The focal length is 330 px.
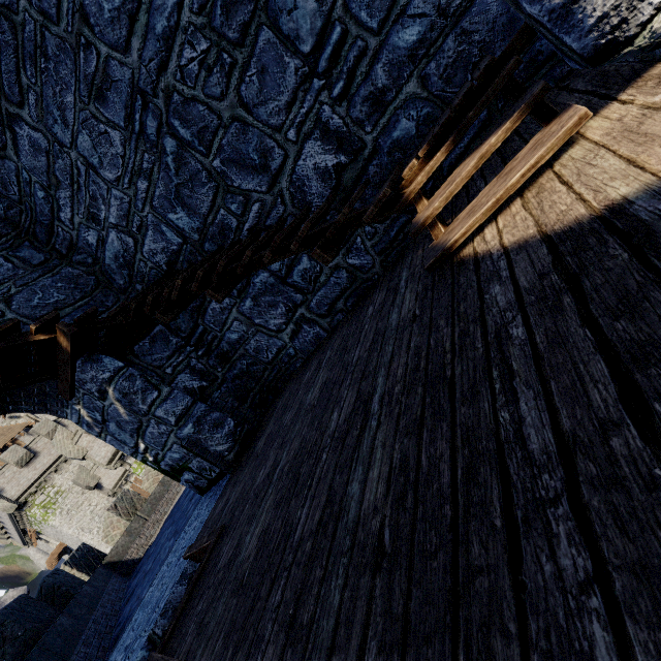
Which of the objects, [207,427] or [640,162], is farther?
[207,427]

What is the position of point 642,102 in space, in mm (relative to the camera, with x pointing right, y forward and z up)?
(1418, 1500, 1034)

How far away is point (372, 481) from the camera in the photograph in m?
1.55

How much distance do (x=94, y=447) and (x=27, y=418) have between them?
3258 centimetres

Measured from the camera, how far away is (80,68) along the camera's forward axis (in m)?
3.81

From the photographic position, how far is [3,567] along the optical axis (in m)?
73.2

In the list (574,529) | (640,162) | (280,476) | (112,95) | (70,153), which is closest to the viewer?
(574,529)

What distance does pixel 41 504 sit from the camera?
2923 cm

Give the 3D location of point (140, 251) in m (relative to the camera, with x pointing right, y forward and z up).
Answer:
(-3.02, 5.26, 1.26)

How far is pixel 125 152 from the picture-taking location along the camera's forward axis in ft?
14.1

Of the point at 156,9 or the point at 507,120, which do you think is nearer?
the point at 507,120

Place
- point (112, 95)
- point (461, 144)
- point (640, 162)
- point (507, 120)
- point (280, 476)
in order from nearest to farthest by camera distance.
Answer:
1. point (640, 162)
2. point (507, 120)
3. point (280, 476)
4. point (461, 144)
5. point (112, 95)

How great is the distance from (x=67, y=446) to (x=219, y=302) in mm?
22464

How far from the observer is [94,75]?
12.5 feet

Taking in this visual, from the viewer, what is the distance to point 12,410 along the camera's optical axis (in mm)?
5742

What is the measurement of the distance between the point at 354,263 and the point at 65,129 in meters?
4.18

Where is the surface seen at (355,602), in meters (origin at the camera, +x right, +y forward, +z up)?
(0.09, 1.17, -0.96)

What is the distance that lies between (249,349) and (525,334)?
5224mm

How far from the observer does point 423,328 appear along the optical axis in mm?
2086

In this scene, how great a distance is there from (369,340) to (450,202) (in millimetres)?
1736

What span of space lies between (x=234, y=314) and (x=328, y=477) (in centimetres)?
405

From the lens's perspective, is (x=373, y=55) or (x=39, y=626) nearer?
(x=373, y=55)

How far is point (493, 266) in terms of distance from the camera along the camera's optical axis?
178 cm
